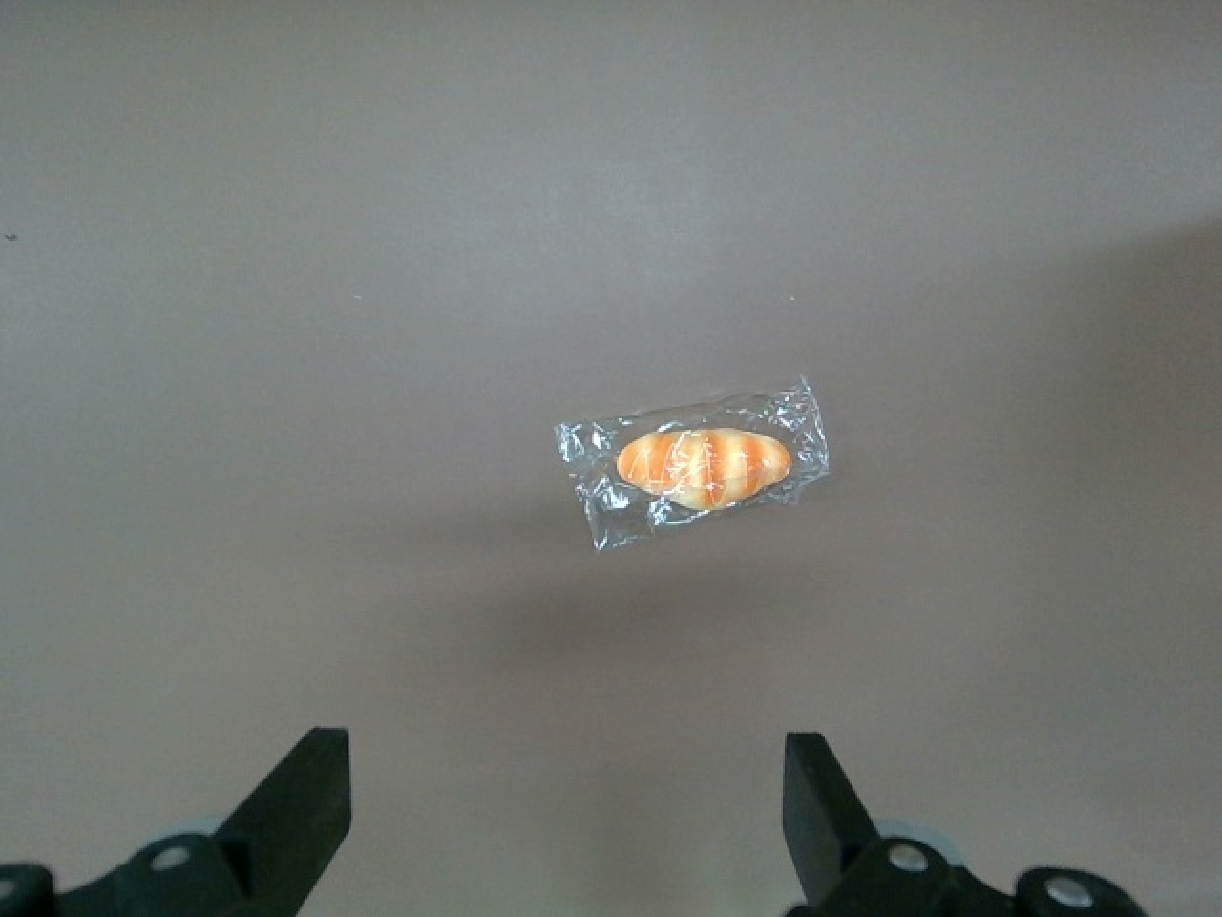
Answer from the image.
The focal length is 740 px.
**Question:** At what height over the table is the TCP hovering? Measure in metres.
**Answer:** 0.430 m

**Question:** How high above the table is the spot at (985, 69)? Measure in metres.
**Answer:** 0.000 m

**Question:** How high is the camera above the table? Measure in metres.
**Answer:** 0.582 m

